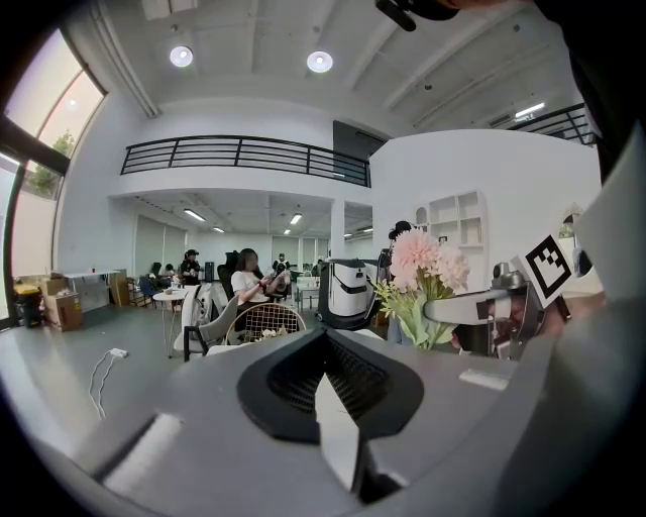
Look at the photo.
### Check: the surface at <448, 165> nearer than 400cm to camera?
yep

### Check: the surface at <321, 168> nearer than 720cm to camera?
yep

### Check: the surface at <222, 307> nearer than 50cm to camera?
nope

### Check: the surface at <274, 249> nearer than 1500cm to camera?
yep

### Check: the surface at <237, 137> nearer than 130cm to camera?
nope

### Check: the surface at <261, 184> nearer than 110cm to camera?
nope

